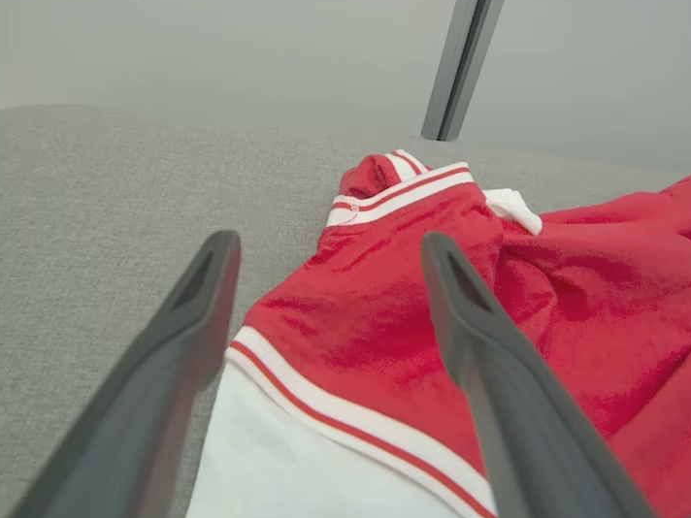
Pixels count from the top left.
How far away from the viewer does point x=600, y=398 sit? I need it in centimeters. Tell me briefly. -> Somewhere near 22.9 cm.
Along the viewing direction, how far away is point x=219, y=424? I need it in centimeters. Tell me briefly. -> That's 19.5 cm.
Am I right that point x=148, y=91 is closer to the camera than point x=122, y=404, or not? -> no
